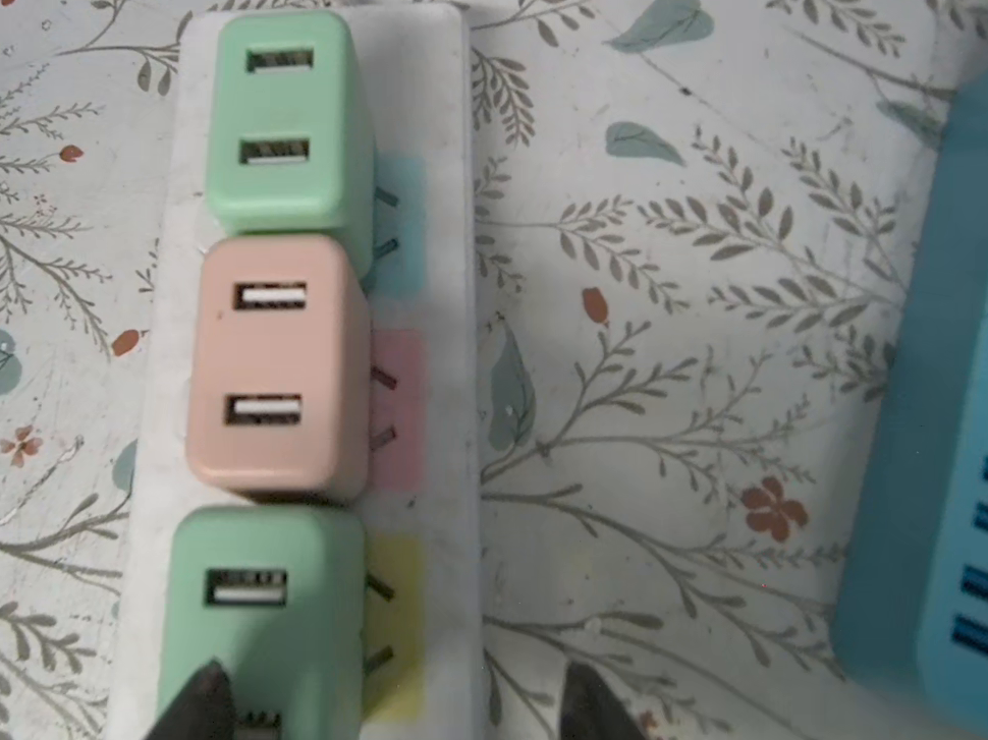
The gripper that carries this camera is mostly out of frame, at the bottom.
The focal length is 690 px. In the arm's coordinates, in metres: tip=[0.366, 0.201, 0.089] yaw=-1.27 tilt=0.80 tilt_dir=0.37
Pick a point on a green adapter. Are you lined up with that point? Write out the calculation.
Green adapter: at (266, 566)
Where the gripper would land if lowered straight down: (407, 656)
Error right in the image ~ -0.018 m
Error up in the image ~ 0.017 m
Image right, in the arm's axes = (cos(yaw), sin(yaw)) = (cos(-1.27), sin(-1.27)) = (0.296, -0.955)
Image up, in the arm's axes = (-sin(yaw), cos(yaw)) = (0.955, 0.296)
Move = error right * image right + error up * image up = -0.018 * (0.296, -0.955) + 0.017 * (0.955, 0.296) = (0.011, 0.022) m
New position = tip + move = (0.366, 0.201) + (0.011, 0.022) = (0.377, 0.223) m
Length of the move = sqrt(0.011**2 + 0.022**2) = 0.025 m
Lined up (within 0.02 m)? 0.025 >= 0.02, so no
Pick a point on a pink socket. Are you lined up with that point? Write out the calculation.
Pink socket: at (280, 384)
Where the gripper would land if lowered straight down: (407, 656)
Error right in the image ~ -0.017 m
Error up in the image ~ 0.043 m
Image right, in the arm's axes = (cos(yaw), sin(yaw)) = (cos(-1.27), sin(-1.27)) = (0.296, -0.955)
Image up, in the arm's axes = (-sin(yaw), cos(yaw)) = (0.955, 0.296)
Move = error right * image right + error up * image up = -0.017 * (0.296, -0.955) + 0.043 * (0.955, 0.296) = (0.036, 0.029) m
New position = tip + move = (0.366, 0.201) + (0.036, 0.029) = (0.402, 0.230) m
Length of the move = sqrt(0.036**2 + 0.029**2) = 0.046 m
Lined up (within 0.02 m)? 0.046 >= 0.02, so no
